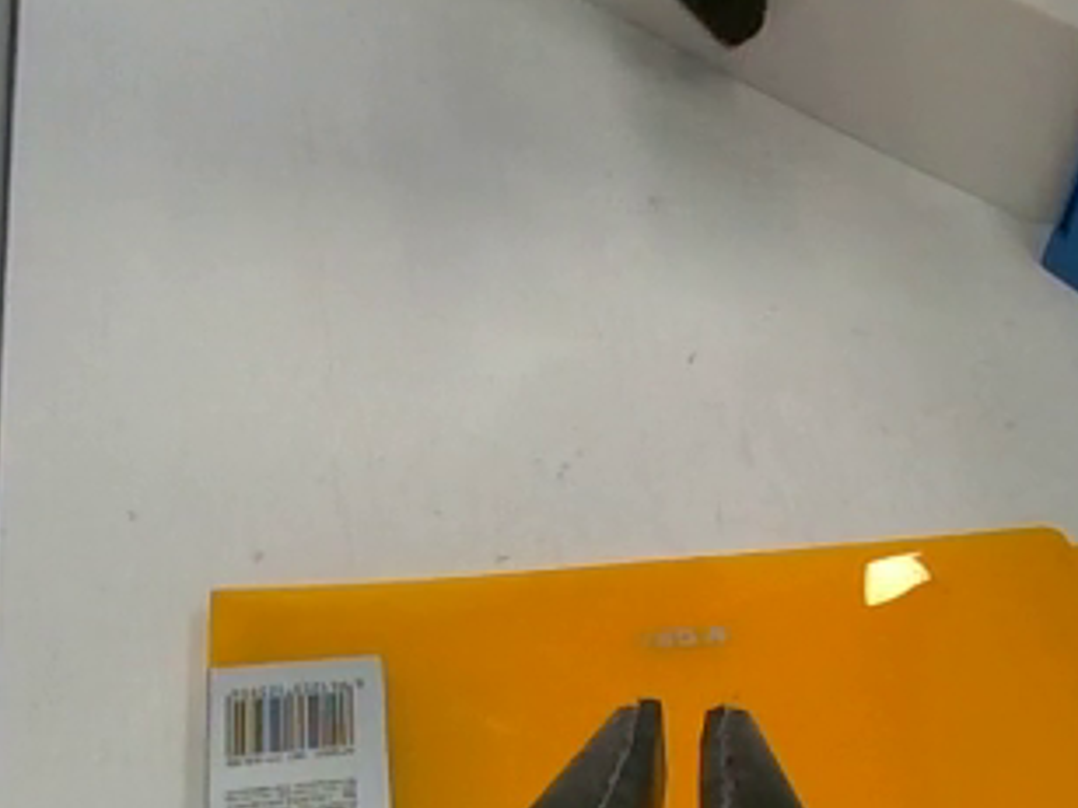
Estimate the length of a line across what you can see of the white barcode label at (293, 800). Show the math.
Actual span: about 4.1 cm
Edges: (211, 805), (385, 795)
Apparent span = sqrt((385 - 211)^2 + (805 - 795)^2) = 174 px
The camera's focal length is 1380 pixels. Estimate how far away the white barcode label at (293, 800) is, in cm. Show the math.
Depth = focal length * actual span / apparent span = 1380 * 4.1 / 174 = 32.5 cm
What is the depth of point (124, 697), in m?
0.351
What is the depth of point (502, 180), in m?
0.453
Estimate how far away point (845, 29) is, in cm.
44.5
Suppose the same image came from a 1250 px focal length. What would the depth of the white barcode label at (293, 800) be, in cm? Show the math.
Depth = focal length * actual span / apparent span = 1250 * 4.1 / 174 = 29.5 cm
